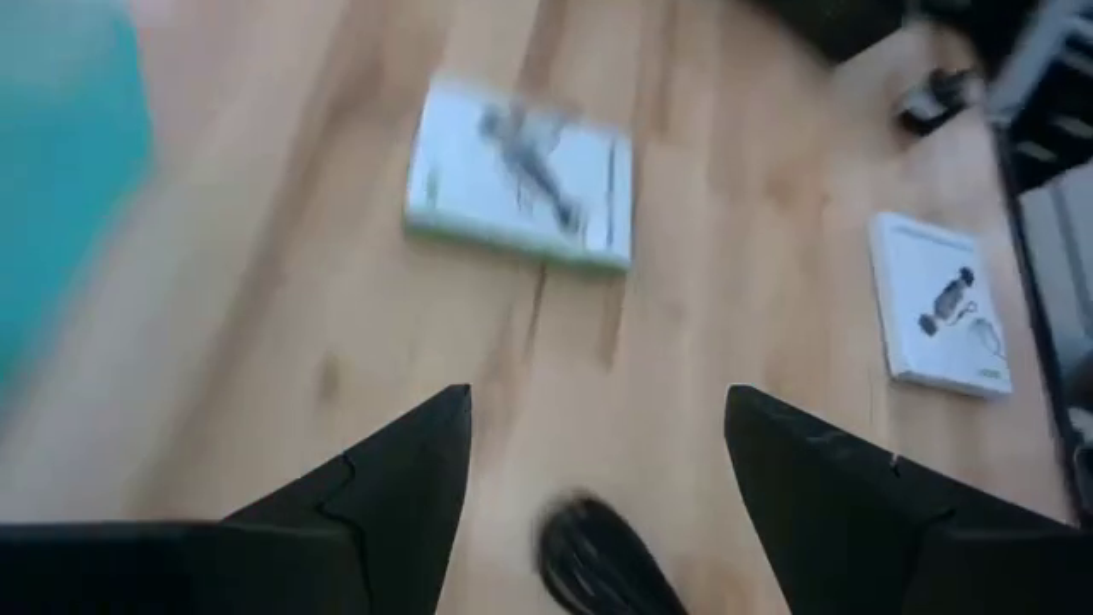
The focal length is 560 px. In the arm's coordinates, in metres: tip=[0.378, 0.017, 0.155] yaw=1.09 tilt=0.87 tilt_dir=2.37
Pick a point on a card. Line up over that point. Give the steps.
Card: at (521, 176)
Going straight down, the gripper lands at: (470, 505)
Gap right in the picture ≈ 0.011 m
Gap up in the picture ≈ 0.156 m
Picture right, in the arm's axes = (cos(yaw), sin(yaw)) = (cos(1.09), sin(1.09)) = (0.462, 0.887)
Picture up, in the arm's axes = (-sin(yaw), cos(yaw)) = (-0.887, 0.462)
Move = gap right × picture right + gap up × picture up = 0.011 × (0.462, 0.887) + 0.156 × (-0.887, 0.462) = (-0.133, 0.082) m
Target = tip + move = (0.378, 0.017) + (-0.133, 0.082) = (0.245, 0.099) m
Length of the move = √((-0.133)² + 0.082²) = 0.156 m
Lined up already (within 0.02 m)? 0.156 ≥ 0.02, so no
